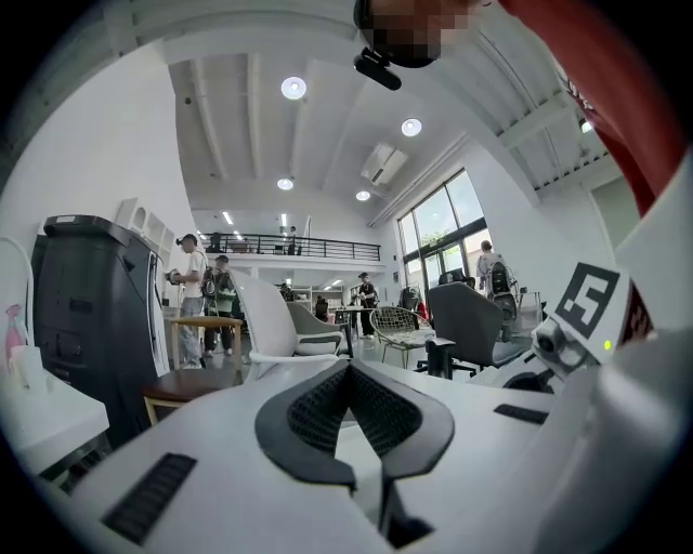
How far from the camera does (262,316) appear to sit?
61.9cm

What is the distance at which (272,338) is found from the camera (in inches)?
24.72
